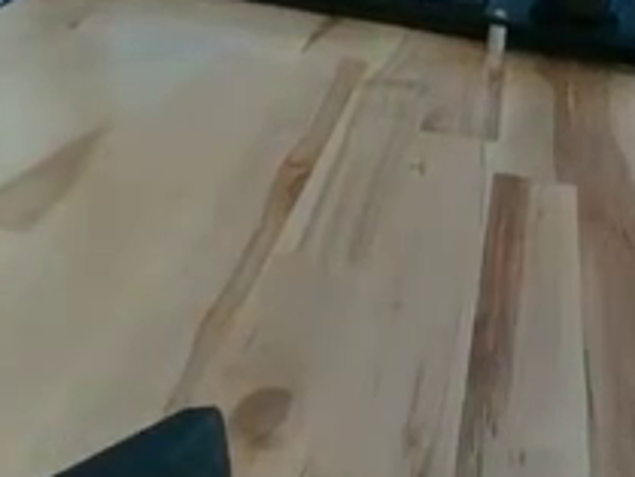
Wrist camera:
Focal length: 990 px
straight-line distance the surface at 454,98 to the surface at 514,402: 30 centimetres
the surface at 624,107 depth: 62 centimetres
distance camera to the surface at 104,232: 43 centimetres
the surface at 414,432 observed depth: 33 centimetres
